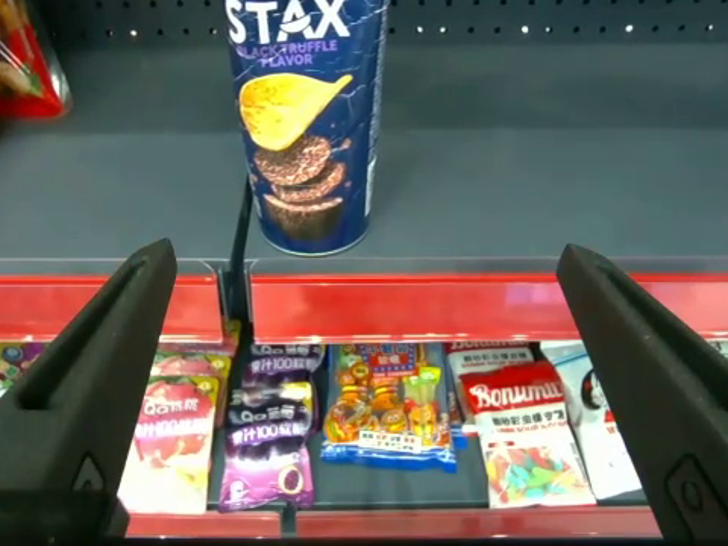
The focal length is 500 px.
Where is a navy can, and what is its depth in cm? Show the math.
Pixel: (302, 137)
Edges: (243, 128), (376, 128)
Apparent size = 376 − 243 = 133 px
Physical size ≈ 6.3 cm
Distance = focal length × physical size / apparent size = 500 × 6.3 / 133 = 23.7 cm
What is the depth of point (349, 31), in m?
0.20
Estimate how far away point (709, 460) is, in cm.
7.2
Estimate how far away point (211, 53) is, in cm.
45.9
